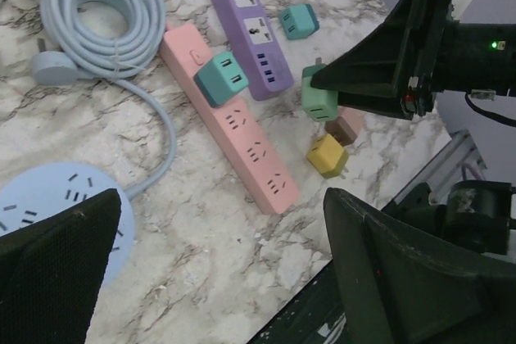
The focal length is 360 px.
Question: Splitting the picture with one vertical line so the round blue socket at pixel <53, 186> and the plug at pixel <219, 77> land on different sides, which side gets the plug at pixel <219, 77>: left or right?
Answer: Right

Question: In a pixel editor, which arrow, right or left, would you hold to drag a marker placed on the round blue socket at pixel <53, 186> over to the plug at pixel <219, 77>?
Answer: Right

